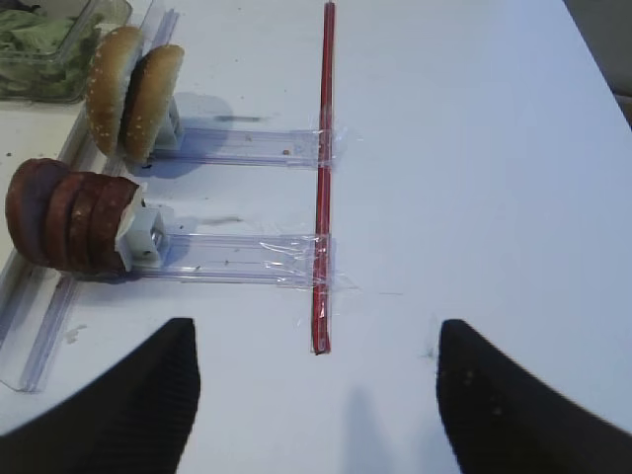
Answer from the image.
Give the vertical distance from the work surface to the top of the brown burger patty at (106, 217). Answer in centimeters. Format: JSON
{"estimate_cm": 5.7}

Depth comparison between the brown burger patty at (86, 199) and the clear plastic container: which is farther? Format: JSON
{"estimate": "clear plastic container"}

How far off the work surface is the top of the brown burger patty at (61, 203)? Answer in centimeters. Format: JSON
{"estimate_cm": 6.4}

